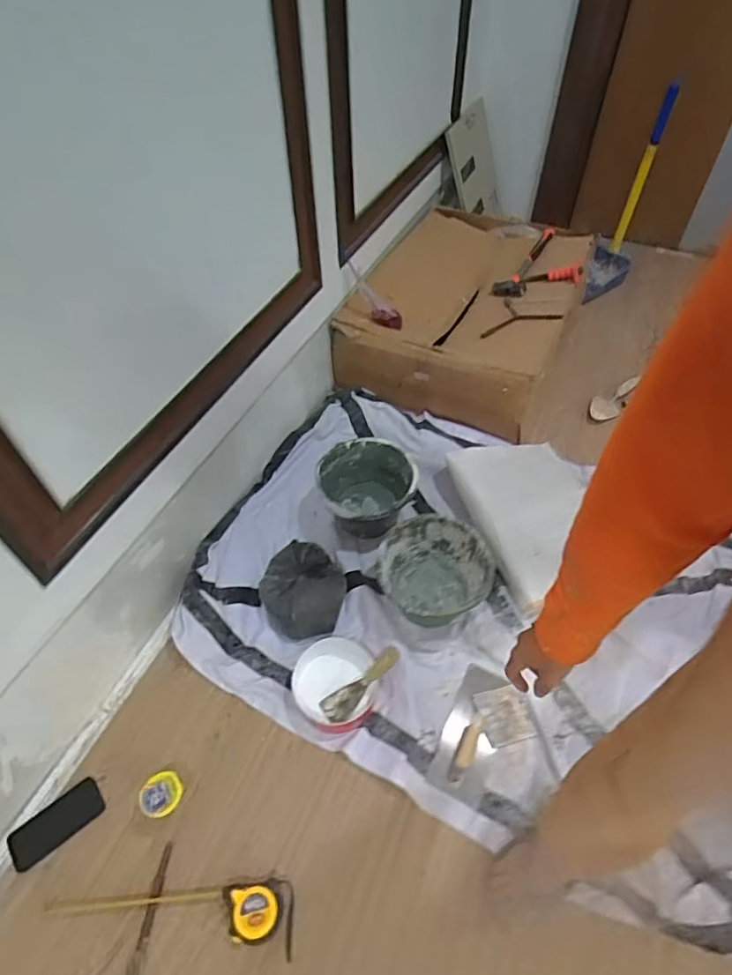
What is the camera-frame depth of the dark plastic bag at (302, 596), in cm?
127.4
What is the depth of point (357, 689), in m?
1.144
